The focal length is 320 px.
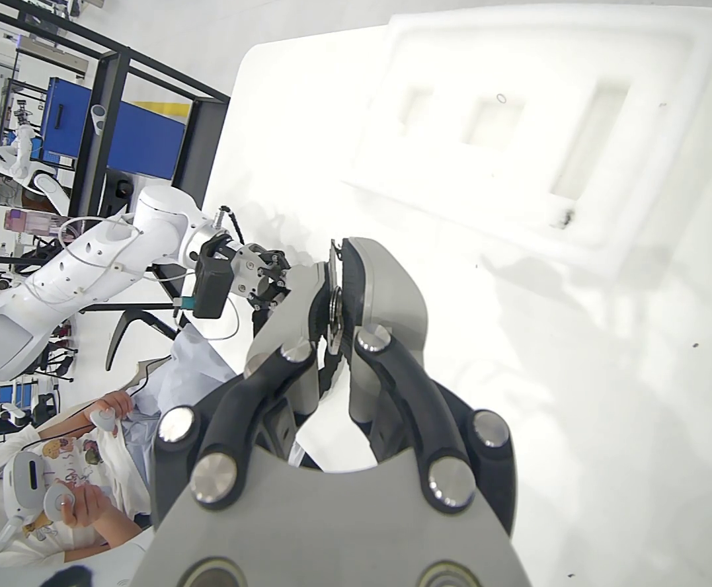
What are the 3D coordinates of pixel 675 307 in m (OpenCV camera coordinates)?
(0.249, 0.012, 0.240)

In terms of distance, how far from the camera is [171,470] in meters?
0.066

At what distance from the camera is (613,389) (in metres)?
0.265

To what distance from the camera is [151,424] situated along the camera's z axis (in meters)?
0.809

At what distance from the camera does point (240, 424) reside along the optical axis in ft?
0.229

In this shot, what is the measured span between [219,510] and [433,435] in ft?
0.141

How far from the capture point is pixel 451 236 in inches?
13.78

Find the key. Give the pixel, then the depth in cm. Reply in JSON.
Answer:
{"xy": [334, 306], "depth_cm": 12.1}

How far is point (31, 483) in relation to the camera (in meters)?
0.669

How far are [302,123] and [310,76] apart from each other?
8.0cm

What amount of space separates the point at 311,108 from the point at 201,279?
329 millimetres

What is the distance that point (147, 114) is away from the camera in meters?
1.814

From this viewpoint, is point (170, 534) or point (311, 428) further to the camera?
point (311, 428)

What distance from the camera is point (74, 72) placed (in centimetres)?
403.2

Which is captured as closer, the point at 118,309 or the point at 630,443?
the point at 630,443

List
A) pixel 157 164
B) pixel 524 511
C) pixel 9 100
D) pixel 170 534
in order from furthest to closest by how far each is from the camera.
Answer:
pixel 9 100 > pixel 157 164 > pixel 524 511 > pixel 170 534

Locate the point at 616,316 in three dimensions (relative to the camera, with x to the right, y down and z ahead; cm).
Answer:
(21.7, 2.0, 26.4)

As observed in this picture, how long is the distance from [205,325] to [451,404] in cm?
66.8
